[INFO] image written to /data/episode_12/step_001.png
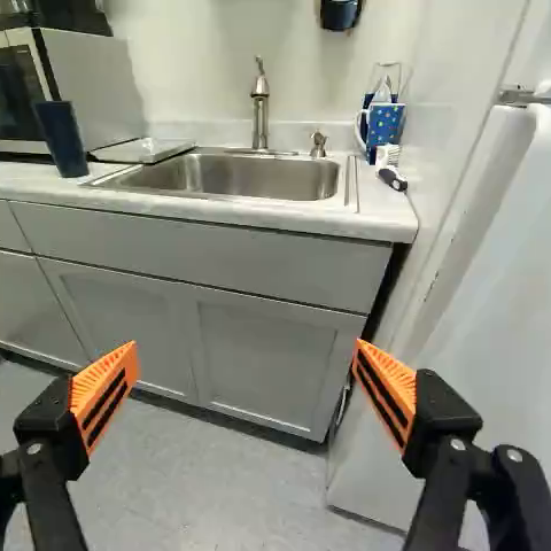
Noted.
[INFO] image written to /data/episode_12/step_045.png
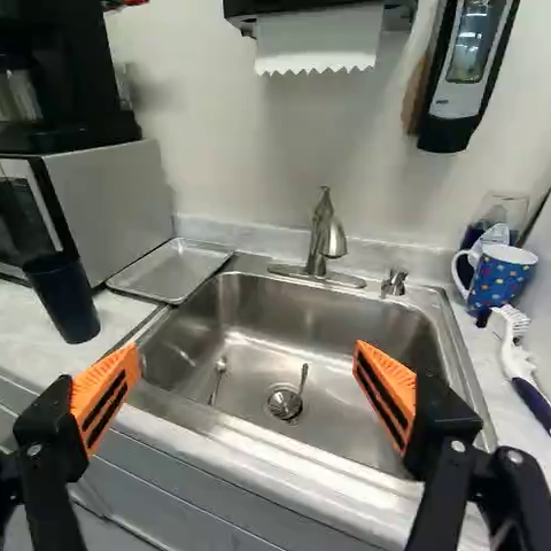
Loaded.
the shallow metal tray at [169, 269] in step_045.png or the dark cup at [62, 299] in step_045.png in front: the dark cup
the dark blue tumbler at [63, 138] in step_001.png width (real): 3.2 inches
